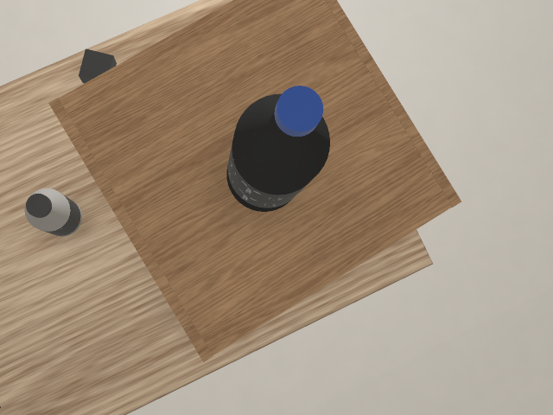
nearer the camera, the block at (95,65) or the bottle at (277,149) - The bottle
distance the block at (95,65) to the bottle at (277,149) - 66.7 cm
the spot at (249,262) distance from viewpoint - 79.3 cm
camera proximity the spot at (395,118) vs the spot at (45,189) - The spot at (395,118)
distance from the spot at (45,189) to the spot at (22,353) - 26.5 cm
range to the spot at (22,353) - 114.7 cm
